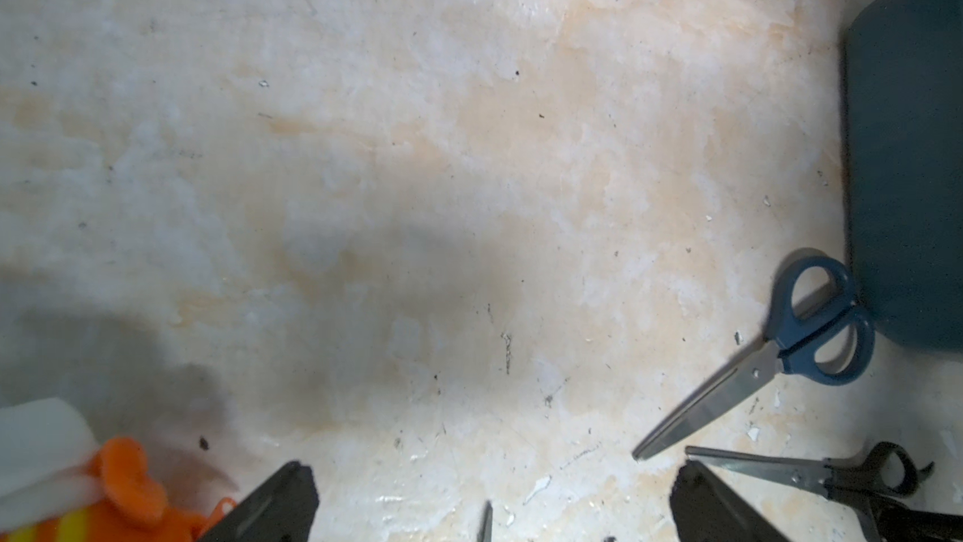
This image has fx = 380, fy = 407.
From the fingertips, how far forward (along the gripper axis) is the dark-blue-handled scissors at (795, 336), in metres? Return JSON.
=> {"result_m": 0.102}
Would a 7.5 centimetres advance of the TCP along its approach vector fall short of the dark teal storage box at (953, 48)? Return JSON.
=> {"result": true}
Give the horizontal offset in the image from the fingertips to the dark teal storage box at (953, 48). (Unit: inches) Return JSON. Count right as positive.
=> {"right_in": 9.0}
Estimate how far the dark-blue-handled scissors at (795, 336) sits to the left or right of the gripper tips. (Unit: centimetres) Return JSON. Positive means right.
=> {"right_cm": 15.7}
